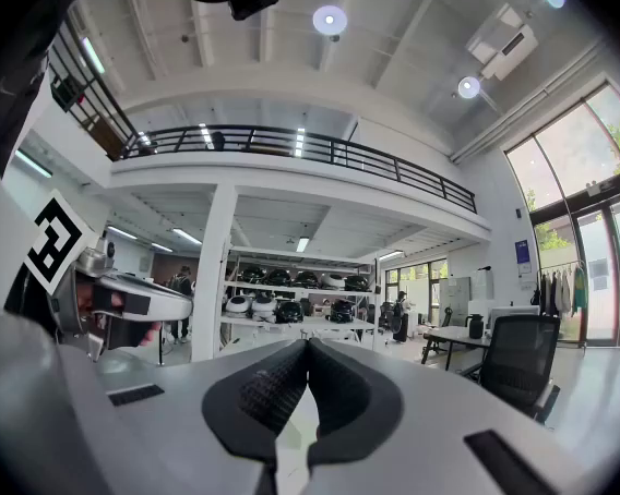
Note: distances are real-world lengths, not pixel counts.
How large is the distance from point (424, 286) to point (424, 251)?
1.53 m

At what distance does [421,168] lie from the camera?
3664 millimetres

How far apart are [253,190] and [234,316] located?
205.9cm

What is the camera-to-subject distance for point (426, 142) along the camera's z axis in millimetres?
4256

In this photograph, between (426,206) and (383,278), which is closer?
(426,206)

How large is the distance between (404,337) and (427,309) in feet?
5.17

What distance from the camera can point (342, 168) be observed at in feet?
8.94

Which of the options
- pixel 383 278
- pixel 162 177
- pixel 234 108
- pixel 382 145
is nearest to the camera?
pixel 162 177

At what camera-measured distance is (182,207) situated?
3836mm

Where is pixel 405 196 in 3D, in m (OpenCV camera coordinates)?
(1.892, -1.017, 2.964)

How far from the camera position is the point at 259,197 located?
11.093ft

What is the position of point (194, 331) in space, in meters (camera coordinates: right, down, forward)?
(-1.674, 1.221, 1.942)

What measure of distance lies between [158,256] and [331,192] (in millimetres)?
10221

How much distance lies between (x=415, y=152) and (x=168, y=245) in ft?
37.58

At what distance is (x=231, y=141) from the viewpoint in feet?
9.68

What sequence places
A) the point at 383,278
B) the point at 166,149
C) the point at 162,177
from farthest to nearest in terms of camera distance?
the point at 383,278, the point at 166,149, the point at 162,177

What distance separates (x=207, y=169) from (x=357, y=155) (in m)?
3.05

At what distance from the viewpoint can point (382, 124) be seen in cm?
409.3

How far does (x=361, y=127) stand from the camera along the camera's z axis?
4.00 metres

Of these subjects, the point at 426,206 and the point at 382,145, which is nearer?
the point at 426,206

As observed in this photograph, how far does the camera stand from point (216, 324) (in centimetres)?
209.4

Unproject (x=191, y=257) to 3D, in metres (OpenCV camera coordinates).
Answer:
(-6.388, 0.523, 7.775)

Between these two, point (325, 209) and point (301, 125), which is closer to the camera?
point (325, 209)
